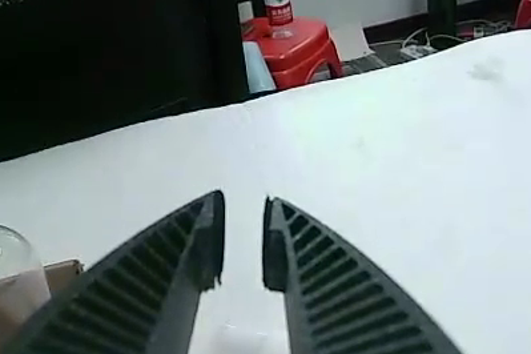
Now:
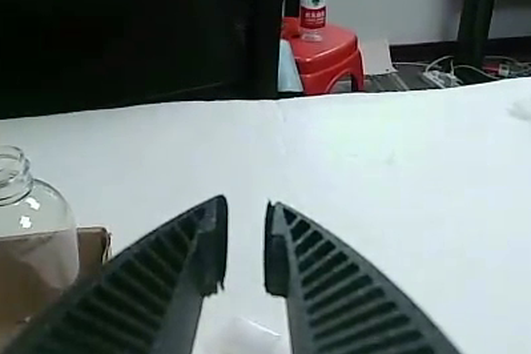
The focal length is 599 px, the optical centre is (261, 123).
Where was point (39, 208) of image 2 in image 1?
[0, 252]
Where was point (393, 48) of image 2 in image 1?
[367, 30]
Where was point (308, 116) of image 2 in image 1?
[275, 113]
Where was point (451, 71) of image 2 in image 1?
[427, 43]
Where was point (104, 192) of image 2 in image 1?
[82, 224]
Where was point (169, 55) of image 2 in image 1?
[135, 77]
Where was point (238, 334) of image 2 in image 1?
[229, 341]
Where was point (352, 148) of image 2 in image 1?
[321, 137]
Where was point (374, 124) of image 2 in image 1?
[341, 110]
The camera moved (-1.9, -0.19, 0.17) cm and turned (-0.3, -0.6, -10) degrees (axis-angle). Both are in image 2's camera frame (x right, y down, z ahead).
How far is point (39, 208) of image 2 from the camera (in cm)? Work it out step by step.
Match in image 1: (0, 252)
Lens distortion: small
With the camera's turn undone = (0, 252) rotated by (0.3, 0.6, 10) degrees = (-10, 202)
Parallax in x = -10 - 39 = -49 px
Pixels from centre = -10 - 261 = -271 px
Depth = (focal length · move right - pixels from centre · move ahead) / parallax = (599 · (-1.9) - (-271) · 0.17) / (-49) = (-1138.1 - (-46.07)) / (-49) = -1092.03 / (-49) = 22.3 cm
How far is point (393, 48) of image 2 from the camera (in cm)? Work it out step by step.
Match in image 1: (367, 30)
Lens distortion: small
With the camera's turn undone = (367, 30) rotated by (0.3, 0.6, 10) degrees = (388, 47)
Parallax in x = 388 - 393 = -5 px, too small to triangulate
Estimated depth ≈ 221.2 cm
